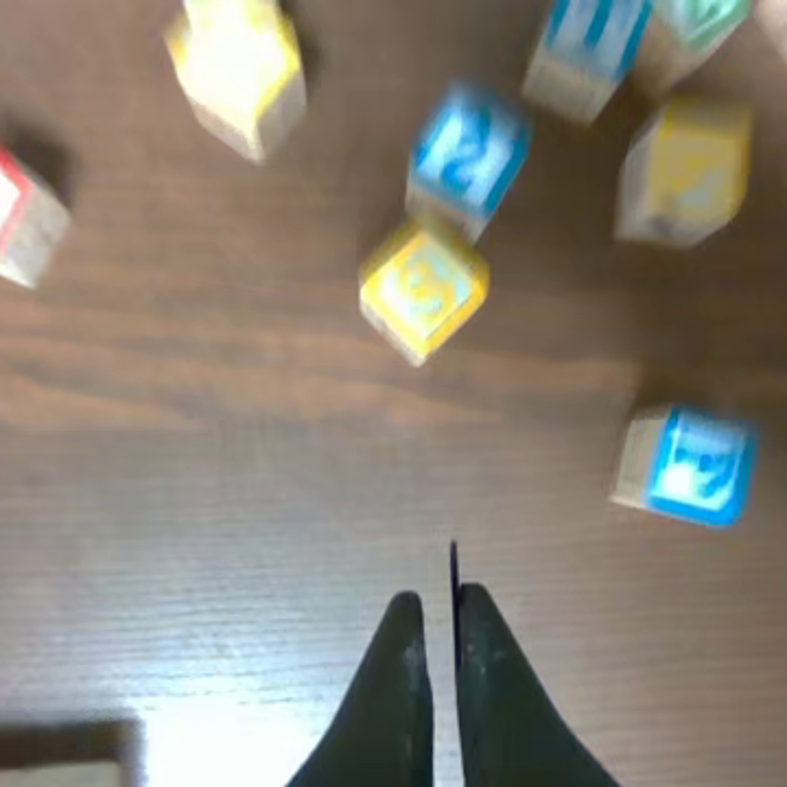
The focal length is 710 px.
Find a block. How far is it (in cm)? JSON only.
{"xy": [473, 145], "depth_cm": 22.7}
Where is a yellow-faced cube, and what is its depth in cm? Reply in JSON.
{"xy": [235, 51], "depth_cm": 22.3}
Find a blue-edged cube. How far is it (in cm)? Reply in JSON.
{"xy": [691, 449], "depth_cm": 22.5}
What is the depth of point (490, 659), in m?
0.073
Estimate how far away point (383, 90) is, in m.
0.259
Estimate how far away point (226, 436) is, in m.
0.245
